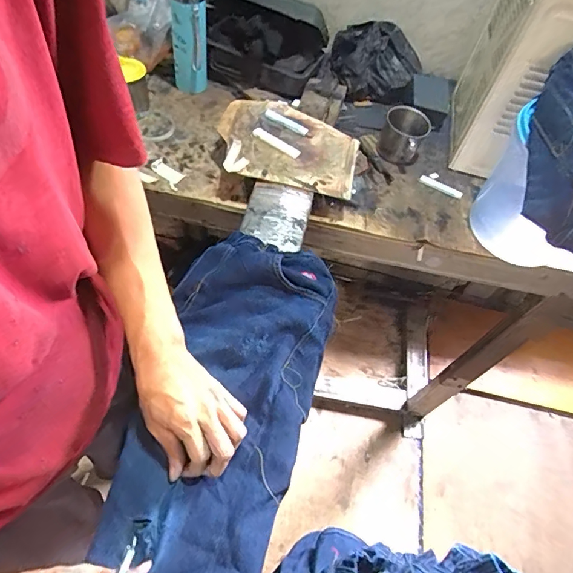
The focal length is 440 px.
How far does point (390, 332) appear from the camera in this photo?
62.07 inches

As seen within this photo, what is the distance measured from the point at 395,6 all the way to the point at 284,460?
92.2 cm

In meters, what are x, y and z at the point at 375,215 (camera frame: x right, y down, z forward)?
(0.155, -0.123, 0.773)

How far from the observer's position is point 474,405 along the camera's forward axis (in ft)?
4.897

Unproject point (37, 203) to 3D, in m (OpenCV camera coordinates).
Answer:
(-0.161, -0.054, 0.283)

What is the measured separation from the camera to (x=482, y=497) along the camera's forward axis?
1.342 metres

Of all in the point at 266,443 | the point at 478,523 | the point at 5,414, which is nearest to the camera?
the point at 5,414

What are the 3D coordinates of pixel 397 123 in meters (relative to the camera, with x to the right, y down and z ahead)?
(0.206, -0.303, 0.828)

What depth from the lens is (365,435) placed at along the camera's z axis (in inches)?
55.78

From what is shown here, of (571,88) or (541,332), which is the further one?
(541,332)

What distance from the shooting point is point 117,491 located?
1.529ft

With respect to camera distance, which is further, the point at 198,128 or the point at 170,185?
the point at 198,128

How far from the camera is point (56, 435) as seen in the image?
40.7cm

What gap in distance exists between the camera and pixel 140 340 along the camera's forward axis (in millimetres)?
465

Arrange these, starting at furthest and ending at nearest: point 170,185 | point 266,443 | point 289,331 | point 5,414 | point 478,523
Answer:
point 478,523 → point 170,185 → point 289,331 → point 266,443 → point 5,414

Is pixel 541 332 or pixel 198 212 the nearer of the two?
pixel 198 212

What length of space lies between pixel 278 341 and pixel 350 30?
28.90 inches

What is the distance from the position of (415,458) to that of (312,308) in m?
1.038

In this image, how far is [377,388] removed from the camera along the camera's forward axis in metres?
1.463

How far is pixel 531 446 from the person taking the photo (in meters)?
1.458

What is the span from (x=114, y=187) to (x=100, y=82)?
10.9 centimetres

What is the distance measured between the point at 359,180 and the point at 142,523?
631 millimetres

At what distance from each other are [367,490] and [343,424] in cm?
20.9
